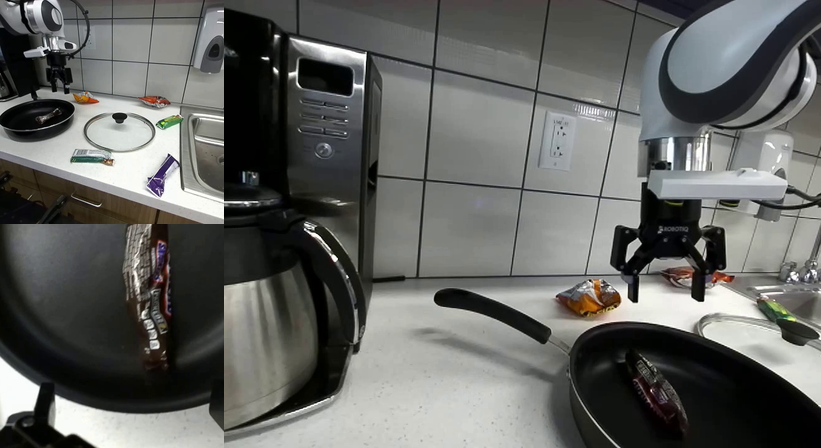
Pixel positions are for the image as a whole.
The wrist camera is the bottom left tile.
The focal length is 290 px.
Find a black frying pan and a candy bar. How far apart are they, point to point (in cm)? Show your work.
Black frying pan: at (60, 276), depth ~ 25.2 cm
Candy bar: at (148, 296), depth ~ 22.4 cm
Gap across the image ~ 7.4 cm
Depth gap = 25.2 - 22.4 = 2.8 cm
Distance = sqrt(gap across the image**2 + depth gap**2) = sqrt(7.4**2 + 2.8**2) = 7.9 cm
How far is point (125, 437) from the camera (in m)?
0.290
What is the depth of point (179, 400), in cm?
21.8
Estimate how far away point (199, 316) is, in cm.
24.5
